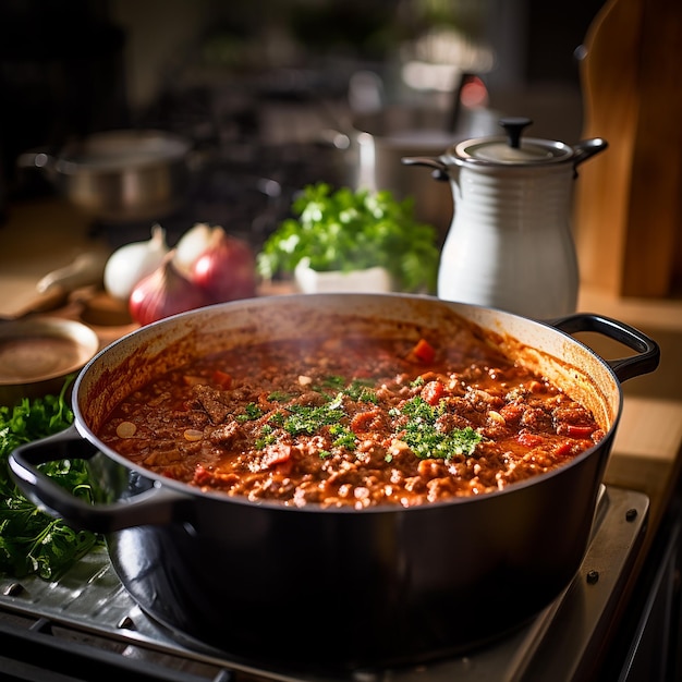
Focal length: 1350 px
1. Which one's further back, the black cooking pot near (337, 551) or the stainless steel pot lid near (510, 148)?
stainless steel pot lid
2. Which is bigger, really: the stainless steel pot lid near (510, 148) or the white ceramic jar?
white ceramic jar
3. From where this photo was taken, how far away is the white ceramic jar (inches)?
41.0
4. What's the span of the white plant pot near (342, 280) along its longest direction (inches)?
3.4
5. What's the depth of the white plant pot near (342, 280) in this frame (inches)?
46.5
